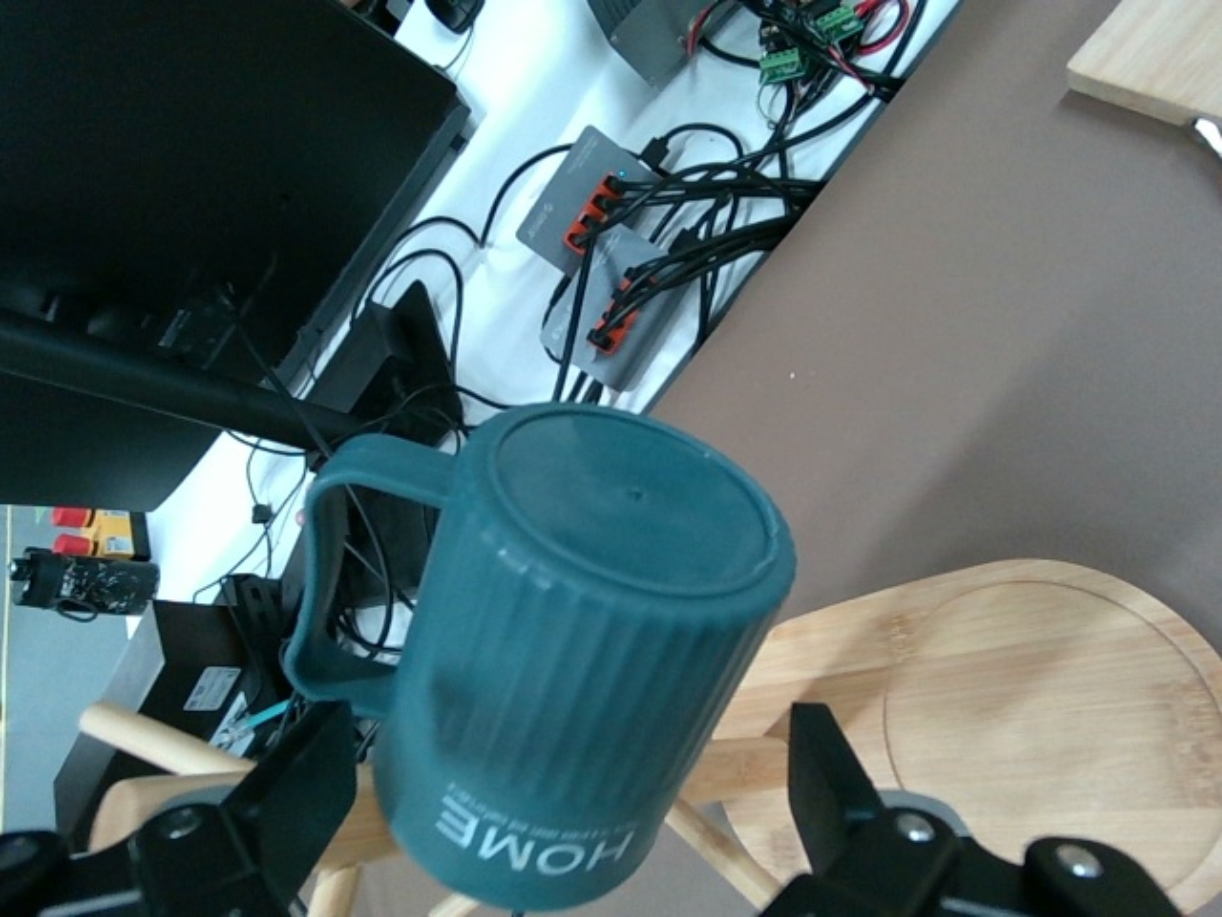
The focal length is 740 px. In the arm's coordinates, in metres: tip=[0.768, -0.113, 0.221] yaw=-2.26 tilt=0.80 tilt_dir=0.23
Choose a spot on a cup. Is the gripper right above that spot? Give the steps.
Cup: at (594, 612)
Spot straight below the gripper: (570, 746)
Error right in the picture ≈ 0.035 m
Error up in the picture ≈ 0.022 m
Picture right, in the arm's axes = (cos(yaw), sin(yaw)) = (cos(-2.26), sin(-2.26)) = (-0.636, -0.772)
Picture up, in the arm's axes = (-sin(yaw), cos(yaw)) = (0.772, -0.636)
Move = error right × picture right + error up × picture up = 0.035 × (-0.636, -0.772) + 0.022 × (0.772, -0.636) = (-0.005, -0.041) m
Goal = tip + move = (0.768, -0.113) + (-0.005, -0.041) = (0.763, -0.154) m
Length of the move = √((-0.005)² + (-0.041)²) = 0.041 m
Lined up (within 0.02 m)? 0.041 ≥ 0.02, so no
